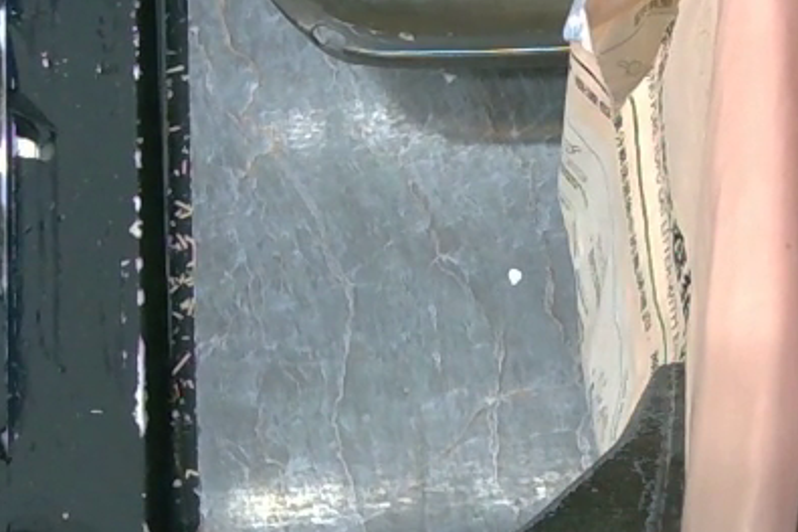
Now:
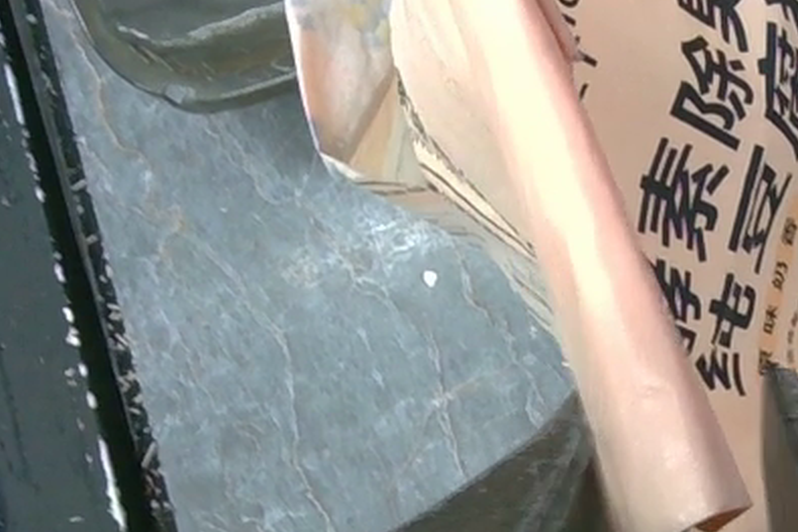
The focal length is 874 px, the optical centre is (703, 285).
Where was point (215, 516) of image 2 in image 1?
[238, 448]
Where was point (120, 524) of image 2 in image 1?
[140, 429]
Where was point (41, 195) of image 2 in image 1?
[137, 72]
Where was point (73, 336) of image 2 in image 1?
[137, 227]
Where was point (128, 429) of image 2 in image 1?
[166, 332]
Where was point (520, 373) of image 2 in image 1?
[579, 395]
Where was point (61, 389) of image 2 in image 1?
[112, 277]
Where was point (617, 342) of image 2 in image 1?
moved
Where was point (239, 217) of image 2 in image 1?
[337, 157]
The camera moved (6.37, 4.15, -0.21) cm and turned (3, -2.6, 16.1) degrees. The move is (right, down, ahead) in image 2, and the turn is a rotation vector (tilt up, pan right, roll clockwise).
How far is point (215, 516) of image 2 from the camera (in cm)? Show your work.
Same point in image 1: (238, 448)
Lens distortion: small
With the camera's turn undone = (238, 448) rotated by (-3, 2.6, -16.1) degrees = (350, 608)
Disparity in x = 350 - 215 = 135 px
Pixels from centre = 350 - 703 = -353 px
Depth = (focal length * move right - pixels from centre * move ahead) / disparity = (874 * 6.37 - (-353) * (-0.21)) / 135 = (5567.38 - 74.13) / 135 = 5493.25 / 135 = 40.7 cm
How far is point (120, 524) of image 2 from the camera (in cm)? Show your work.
Same point in image 1: (140, 429)
Lens distortion: small
With the camera's turn undone = (140, 429) rotated by (-3, 2.6, -16.1) degrees = (253, 615)
Disparity in x = 253 - 120 = 133 px
Pixels from centre = 253 - 703 = -450 px
Depth = (focal length * move right - pixels from centre * move ahead) / disparity = (874 * 6.37 - (-450) * (-0.21)) / 133 = (5567.38 - 94.5) / 133 = 5472.88 / 133 = 41.1 cm
